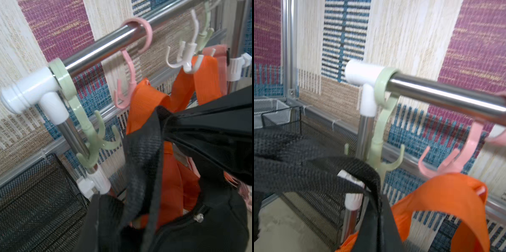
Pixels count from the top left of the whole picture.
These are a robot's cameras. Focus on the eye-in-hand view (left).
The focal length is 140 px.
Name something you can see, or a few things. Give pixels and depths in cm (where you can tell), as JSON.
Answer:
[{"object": "pink hook", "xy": [133, 78]}, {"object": "orange bag", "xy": [147, 98], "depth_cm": 20.6}, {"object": "green hook", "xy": [95, 140], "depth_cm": 19.1}, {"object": "rail", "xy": [103, 50], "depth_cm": 15.5}]

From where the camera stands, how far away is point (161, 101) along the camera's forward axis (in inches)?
7.98

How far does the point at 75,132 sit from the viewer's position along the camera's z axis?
0.560ft

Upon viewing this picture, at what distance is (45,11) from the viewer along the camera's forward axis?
250 millimetres

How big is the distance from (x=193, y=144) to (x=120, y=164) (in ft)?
1.608

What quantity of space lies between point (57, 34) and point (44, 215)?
46.2 centimetres

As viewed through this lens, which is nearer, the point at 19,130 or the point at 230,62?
the point at 19,130

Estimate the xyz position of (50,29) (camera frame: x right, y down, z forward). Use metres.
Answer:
(-0.156, -0.188, 0.267)

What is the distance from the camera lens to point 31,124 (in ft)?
0.998

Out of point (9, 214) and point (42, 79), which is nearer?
point (42, 79)

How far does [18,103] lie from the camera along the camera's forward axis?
11.4 cm

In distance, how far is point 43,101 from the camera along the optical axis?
5.24 inches

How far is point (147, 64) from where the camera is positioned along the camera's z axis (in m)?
0.499

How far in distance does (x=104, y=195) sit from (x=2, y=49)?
30.7 centimetres

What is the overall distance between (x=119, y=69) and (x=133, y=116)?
0.252 m

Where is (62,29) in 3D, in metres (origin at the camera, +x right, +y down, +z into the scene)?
(-0.137, -0.196, 0.281)

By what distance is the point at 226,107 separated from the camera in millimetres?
110

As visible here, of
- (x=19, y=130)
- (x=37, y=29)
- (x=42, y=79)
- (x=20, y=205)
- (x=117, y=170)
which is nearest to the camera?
(x=42, y=79)
